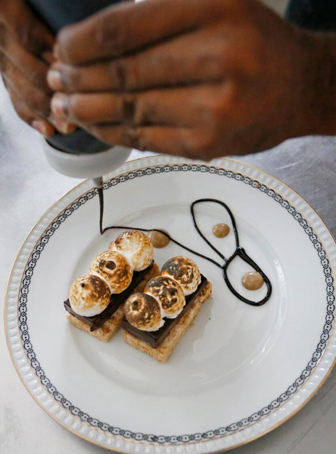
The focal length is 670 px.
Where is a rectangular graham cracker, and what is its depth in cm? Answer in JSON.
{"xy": [117, 315], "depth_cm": 48.2}
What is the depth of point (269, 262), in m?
0.50
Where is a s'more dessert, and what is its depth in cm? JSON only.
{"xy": [111, 285], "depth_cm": 47.1}
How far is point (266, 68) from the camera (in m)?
0.30
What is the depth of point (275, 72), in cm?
30.7
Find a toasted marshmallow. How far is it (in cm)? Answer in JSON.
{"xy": [112, 270], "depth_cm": 47.2}
